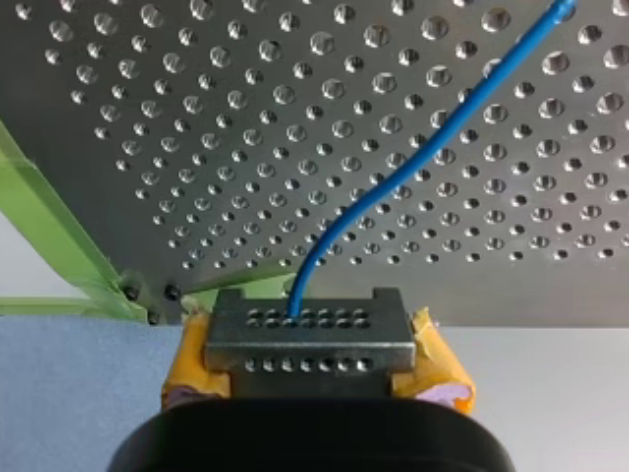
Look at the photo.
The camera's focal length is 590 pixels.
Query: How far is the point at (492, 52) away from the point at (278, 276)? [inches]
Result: Around 7.0 inches.
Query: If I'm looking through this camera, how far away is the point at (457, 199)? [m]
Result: I'd estimate 0.276 meters.
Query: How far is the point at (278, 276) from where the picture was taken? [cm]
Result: Close to 34.5 centimeters.
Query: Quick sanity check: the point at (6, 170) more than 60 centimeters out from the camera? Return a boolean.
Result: False
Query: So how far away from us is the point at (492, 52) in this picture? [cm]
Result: I'd say 21.6 centimeters.
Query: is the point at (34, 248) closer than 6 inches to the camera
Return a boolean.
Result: False
